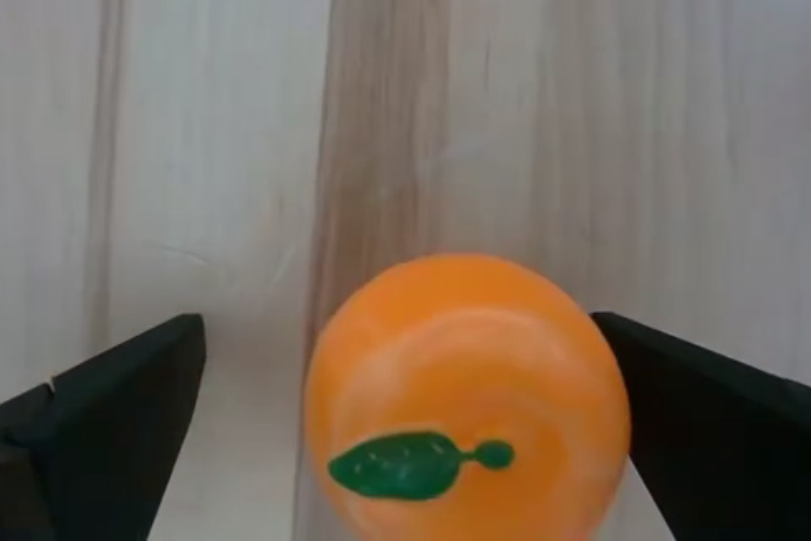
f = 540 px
Tell me the gap between the fingertips and the bright orange round fruit located at column 462, row 392. (in cm)
3.1 cm
